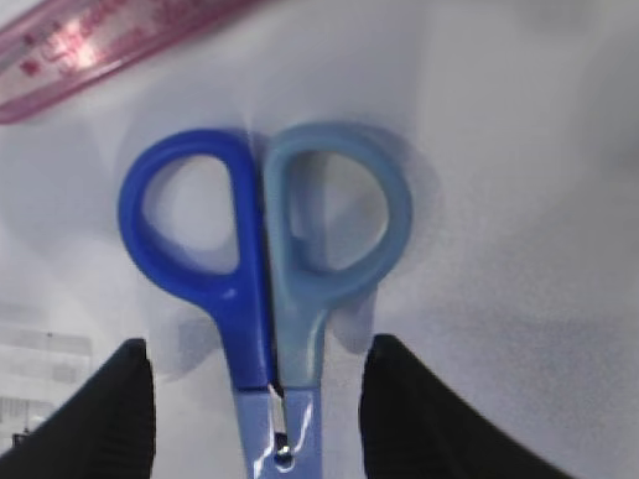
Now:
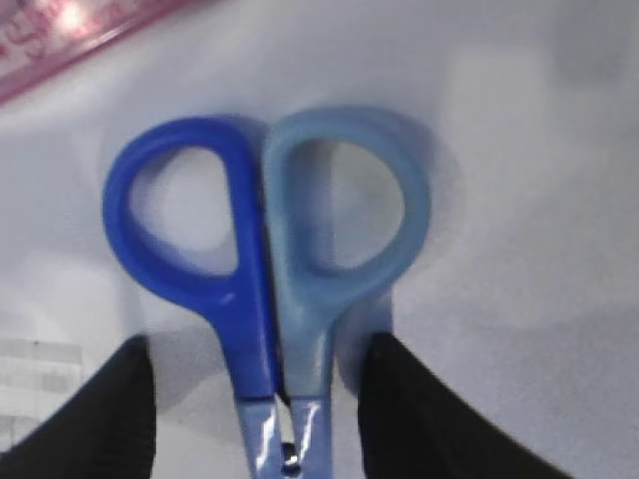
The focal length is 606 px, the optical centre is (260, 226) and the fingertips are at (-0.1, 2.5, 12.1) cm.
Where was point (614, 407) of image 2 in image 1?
[582, 405]
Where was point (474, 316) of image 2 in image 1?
[454, 315]
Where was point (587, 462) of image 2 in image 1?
[563, 457]
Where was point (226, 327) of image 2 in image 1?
[226, 321]
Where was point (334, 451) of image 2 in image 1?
[324, 441]
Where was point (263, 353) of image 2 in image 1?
[260, 346]
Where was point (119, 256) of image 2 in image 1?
[131, 254]
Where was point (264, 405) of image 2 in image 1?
[259, 395]
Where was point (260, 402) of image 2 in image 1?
[256, 393]
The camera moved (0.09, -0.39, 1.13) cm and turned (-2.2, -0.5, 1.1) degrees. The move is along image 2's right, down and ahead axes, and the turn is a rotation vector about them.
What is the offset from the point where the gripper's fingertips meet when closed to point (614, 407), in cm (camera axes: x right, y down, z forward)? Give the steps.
Same point in image 1: (582, 405)
Lens distortion: small
Without the rotation = (582, 405) rotated by (2.2, 0.5, -1.1) degrees = (589, 375)
Parallax in y = 375 - 407 = -32 px
Pixels from centre = 375 - 226 = 149 px
Depth = (focal length · move down - pixels from centre · move ahead) / parallax = (606 · (-0.39) - 149 · 1.13) / (-32) = (-236.34 - 168.37) / (-32) = -404.71 / (-32) = 12.6 cm
Right of the camera = (x - centre x) · depth / focal length = (614 - 260) · 12.6 / 606 = 7.4 cm
Down from the camera = (y - centre y) · depth / focal length = (407 - 226) · 12.6 / 606 = 3.8 cm
From the fingertips = (right, down, depth) - fingertips = (7.4, 3.8, 12.6) - (-0.1, 2.5, 12.1) = (7.5, 1.3, 0.5) cm
Would the fingertips close on that exact spot? no
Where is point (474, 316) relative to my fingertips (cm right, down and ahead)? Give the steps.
Same point in image 1: (454, 315)
Lens distortion: small
Without the rotation = (454, 315) rotated by (2.2, 0.5, -1.1) degrees = (460, 288)
Parallax in y = 288 - 316 = -28 px
Pixels from centre = 288 - 226 = 62 px
Depth = (focal length · move down - pixels from centre · move ahead) / parallax = (606 · (-0.39) - 62 · 1.13) / (-28) = (-236.34 - 70.06) / (-28) = -306.4 / (-28) = 10.9 cm
Right of the camera = (x - centre x) · depth / focal length = (474 - 260) · 10.9 / 606 = 3.8 cm
Down from the camera = (y - centre y) · depth / focal length = (316 - 226) · 10.9 / 606 = 1.6 cm
From the fingertips = (right, down, depth) - fingertips = (3.8, 1.6, 10.9) - (-0.1, 2.5, 12.1) = (3.9, -0.9, -1.2) cm
Would the fingertips close on that exact spot? maybe
